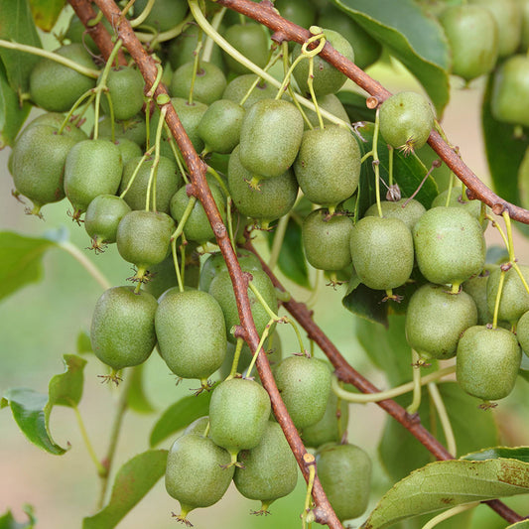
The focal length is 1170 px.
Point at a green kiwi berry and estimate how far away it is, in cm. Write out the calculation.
Location: (123, 327)
Endpoints: (117, 370), (129, 287)
Span in the image = sqrt((129 - 117)**2 + (370 - 287)**2) = 84 px
Real span ~ 2.5 cm
Distance from the camera = focal length * real span / span in the image = 1170 * 2.5 / 84 = 34.8 cm
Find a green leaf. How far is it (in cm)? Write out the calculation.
Location: (462, 425)
Endpoints: (379, 455), (489, 413)
Span in the image = sqrt((489 - 379)**2 + (455 - 413)**2) = 118 px
Real span ~ 4.4 cm
Distance from the camera = focal length * real span / span in the image = 1170 * 4.4 / 118 = 43.6 cm
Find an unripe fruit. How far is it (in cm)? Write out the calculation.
Location: (191, 332)
Endpoints: (176, 287), (204, 384)
Span in the image = sqrt((204 - 176)**2 + (384 - 287)**2) = 101 px
Real span ~ 2.9 cm
Distance from the camera = focal length * real span / span in the image = 1170 * 2.9 / 101 = 33.6 cm
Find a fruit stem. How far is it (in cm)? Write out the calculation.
Location: (388, 391)
Endpoints: (337, 396), (455, 371)
Span in the image = sqrt((455 - 337)**2 + (396 - 371)**2) = 121 px
Real span ~ 3.9 cm
Distance from the camera = focal length * real span / span in the image = 1170 * 3.9 / 121 = 37.7 cm
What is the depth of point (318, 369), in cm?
33.9
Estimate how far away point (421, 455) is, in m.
0.431
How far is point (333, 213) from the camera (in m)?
0.352
